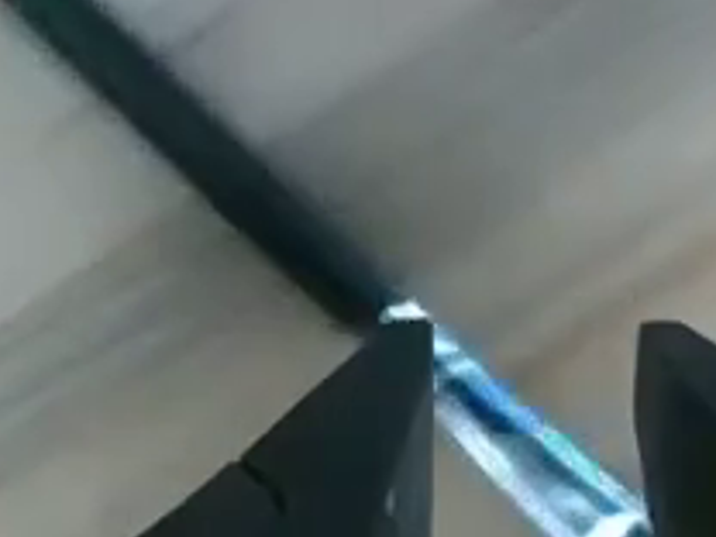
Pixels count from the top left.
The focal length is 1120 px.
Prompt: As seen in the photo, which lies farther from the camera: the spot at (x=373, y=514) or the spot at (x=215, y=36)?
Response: the spot at (x=215, y=36)

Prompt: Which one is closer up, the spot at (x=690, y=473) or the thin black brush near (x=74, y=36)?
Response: the spot at (x=690, y=473)

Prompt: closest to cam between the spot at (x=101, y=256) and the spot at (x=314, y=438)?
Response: the spot at (x=314, y=438)

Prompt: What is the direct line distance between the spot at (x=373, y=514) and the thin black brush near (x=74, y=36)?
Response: 7 centimetres

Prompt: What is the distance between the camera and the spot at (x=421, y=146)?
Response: 12 centimetres

